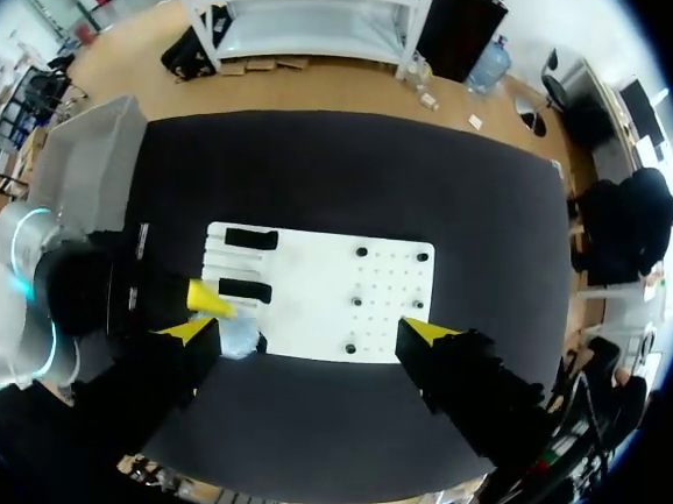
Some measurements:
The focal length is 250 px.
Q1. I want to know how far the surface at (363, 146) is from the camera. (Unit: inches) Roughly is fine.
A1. The surface at (363, 146) has a depth from the camera of 13in.

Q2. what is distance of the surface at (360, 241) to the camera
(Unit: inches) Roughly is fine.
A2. The camera is separated from the surface at (360, 241) by 12in.

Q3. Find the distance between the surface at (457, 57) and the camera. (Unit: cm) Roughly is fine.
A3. The surface at (457, 57) lies at roughly 99cm from the camera.

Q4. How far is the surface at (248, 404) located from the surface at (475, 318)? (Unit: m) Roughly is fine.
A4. distance from the surface at (248, 404) to the surface at (475, 318) is roughly 0.34m

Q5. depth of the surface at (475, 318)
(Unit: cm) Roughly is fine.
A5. Looking through the camera, the surface at (475, 318) is about 31cm away.

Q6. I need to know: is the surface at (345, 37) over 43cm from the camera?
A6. Yes.

